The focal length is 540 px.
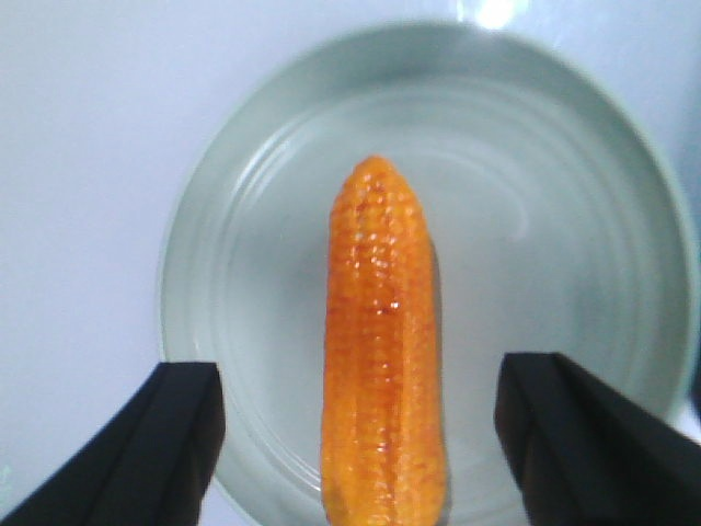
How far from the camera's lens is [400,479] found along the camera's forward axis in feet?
0.582

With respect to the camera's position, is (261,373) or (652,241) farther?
(261,373)

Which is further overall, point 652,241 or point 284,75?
point 284,75

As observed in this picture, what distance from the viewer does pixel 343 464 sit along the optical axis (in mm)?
180

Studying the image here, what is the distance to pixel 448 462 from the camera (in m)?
0.205

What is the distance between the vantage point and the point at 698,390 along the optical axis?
0.162 m

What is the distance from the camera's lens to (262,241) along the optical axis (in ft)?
0.791

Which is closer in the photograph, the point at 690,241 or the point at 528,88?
the point at 690,241

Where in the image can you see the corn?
[383, 330]

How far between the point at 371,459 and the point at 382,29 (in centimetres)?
15.6

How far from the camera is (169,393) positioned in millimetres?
96

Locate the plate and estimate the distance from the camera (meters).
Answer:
(548, 219), 0.202 meters

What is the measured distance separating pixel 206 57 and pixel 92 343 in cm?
15.7

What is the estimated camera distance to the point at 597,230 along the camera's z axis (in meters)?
0.193

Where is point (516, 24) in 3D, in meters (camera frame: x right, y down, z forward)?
(0.069, -0.092, 0.221)

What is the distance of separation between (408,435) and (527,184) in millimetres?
103

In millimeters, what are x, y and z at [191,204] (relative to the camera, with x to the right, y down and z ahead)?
(-68, -20, 235)

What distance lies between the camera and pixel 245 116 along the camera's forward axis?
0.229 meters

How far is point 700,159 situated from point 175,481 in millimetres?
199
